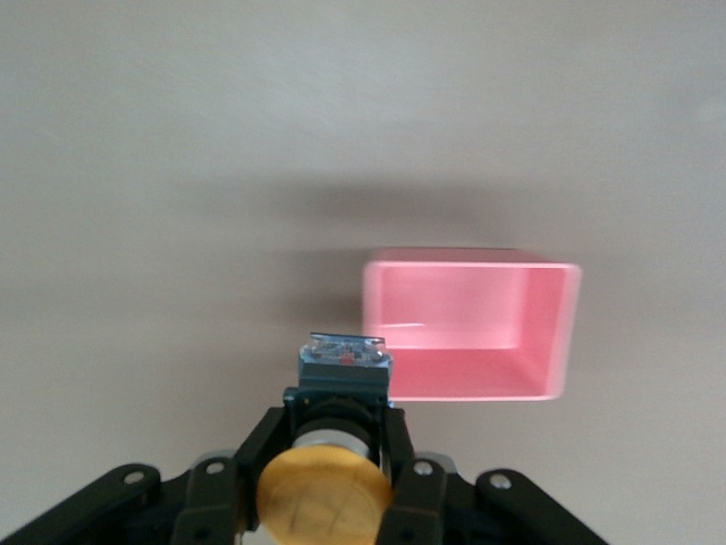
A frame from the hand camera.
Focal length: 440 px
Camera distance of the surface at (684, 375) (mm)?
Depth: 411 millimeters.
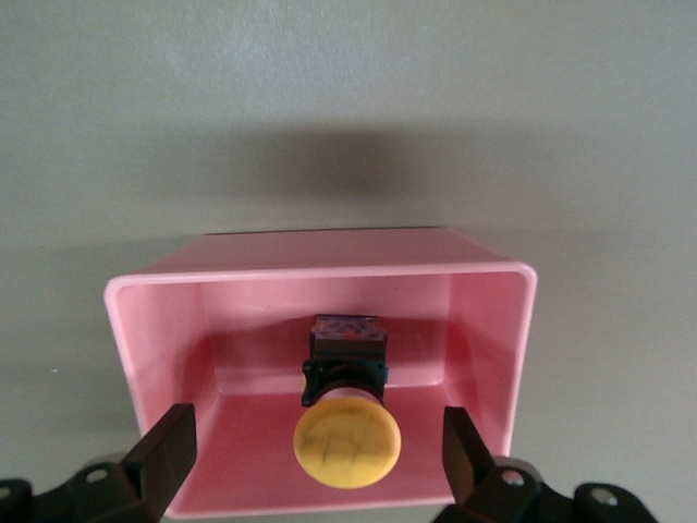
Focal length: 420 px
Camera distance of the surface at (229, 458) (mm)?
Depth: 197 millimeters.
